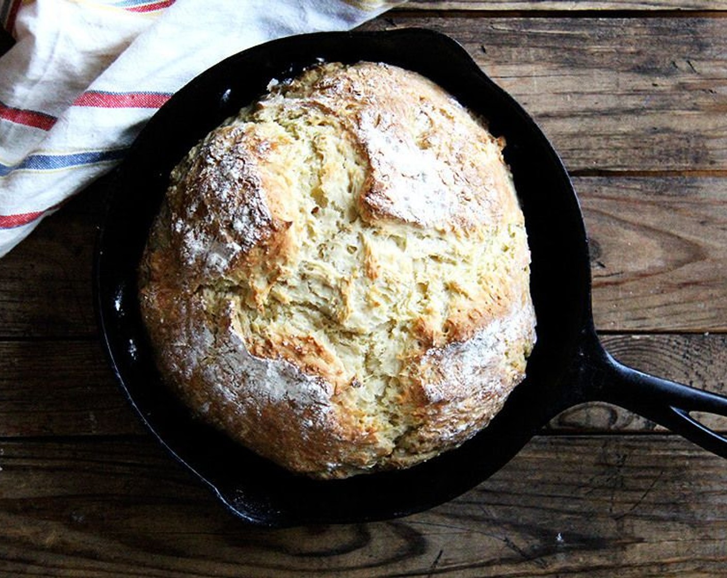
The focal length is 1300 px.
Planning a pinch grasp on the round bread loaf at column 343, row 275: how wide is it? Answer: Maybe 20.3 cm.
